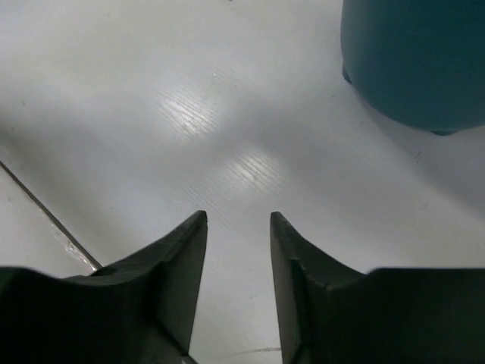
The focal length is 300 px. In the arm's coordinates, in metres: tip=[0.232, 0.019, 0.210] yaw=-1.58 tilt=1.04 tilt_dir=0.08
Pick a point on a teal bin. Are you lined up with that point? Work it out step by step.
Teal bin: at (413, 53)
Going straight down, the gripper lands at: (271, 223)
Offset right in the picture ≈ 0.111 m
Offset up in the picture ≈ 0.112 m
Picture right, in the arm's axes = (cos(yaw), sin(yaw)) = (cos(-1.58), sin(-1.58)) = (-0.009, -1.000)
Picture up, in the arm's axes = (-sin(yaw), cos(yaw)) = (1.000, -0.009)
Move = offset right × picture right + offset up × picture up = 0.111 × (-0.009, -1.000) + 0.112 × (1.000, -0.009) = (0.111, -0.112) m
Goal = tip + move = (0.232, 0.019) + (0.111, -0.112) = (0.343, -0.093) m
Distance to move = √(0.111² + (-0.112)²) = 0.158 m
Lined up (within 0.02 m)? 0.158 ≥ 0.02, so no
